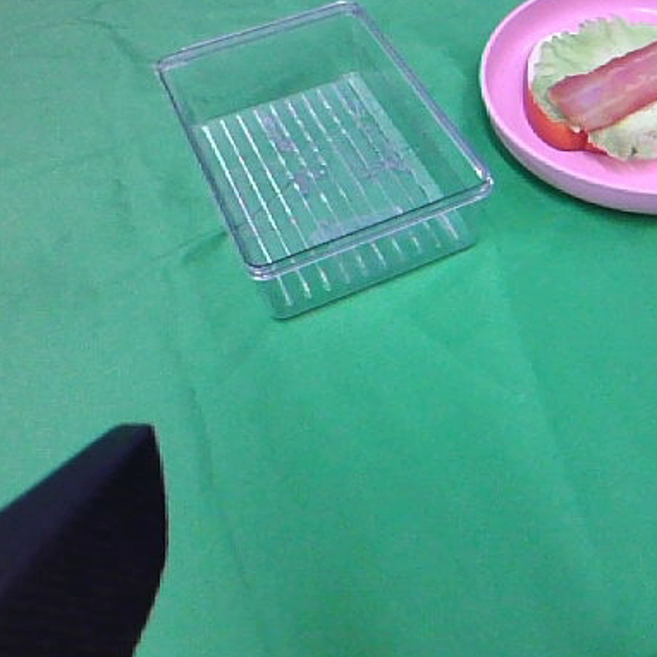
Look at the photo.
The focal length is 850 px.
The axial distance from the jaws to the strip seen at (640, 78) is 16.0 inches.
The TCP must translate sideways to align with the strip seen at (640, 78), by 5.4 inches to the right.
